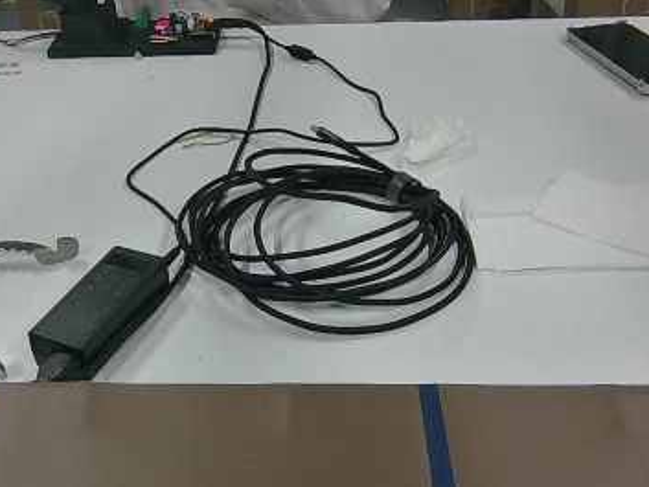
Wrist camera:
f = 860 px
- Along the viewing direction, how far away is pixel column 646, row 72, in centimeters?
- 88.8cm
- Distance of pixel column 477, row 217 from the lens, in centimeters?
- 70.1cm
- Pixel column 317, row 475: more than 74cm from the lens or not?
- no
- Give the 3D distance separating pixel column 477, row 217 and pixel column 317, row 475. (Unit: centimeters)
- 35.1cm
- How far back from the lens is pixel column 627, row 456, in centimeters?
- 40.8cm
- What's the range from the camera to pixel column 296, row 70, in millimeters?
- 939mm
